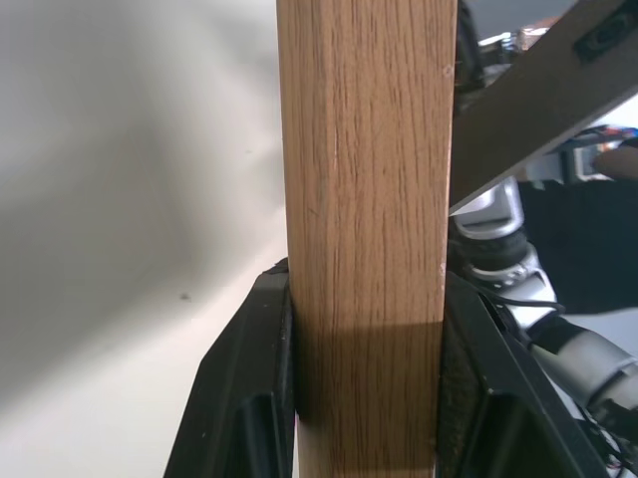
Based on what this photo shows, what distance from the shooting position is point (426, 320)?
0.230 ft

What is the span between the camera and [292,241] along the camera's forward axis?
0.07 meters

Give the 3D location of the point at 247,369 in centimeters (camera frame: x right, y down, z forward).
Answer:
(-1.1, 2.0, 6.1)

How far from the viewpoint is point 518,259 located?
34.7 centimetres

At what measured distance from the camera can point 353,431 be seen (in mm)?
74

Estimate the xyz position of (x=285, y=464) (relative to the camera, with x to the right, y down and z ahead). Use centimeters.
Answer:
(-0.5, 3.7, 6.4)

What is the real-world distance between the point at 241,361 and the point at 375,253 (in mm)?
28

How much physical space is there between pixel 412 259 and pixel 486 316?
0.68 inches

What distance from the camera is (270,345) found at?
64 mm

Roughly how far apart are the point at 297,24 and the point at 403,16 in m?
0.02

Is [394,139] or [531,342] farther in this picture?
[531,342]

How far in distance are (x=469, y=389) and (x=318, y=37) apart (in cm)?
6.1

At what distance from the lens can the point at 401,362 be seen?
72mm

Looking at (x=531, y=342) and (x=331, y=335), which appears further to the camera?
(x=531, y=342)

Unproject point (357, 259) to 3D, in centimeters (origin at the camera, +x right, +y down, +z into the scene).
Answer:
(0.7, 0.3, 6.8)

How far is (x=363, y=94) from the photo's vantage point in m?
0.07

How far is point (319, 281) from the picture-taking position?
0.07 m

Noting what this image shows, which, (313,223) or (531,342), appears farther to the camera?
(531,342)

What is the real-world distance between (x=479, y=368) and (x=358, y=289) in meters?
0.02

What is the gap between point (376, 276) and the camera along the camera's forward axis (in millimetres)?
69
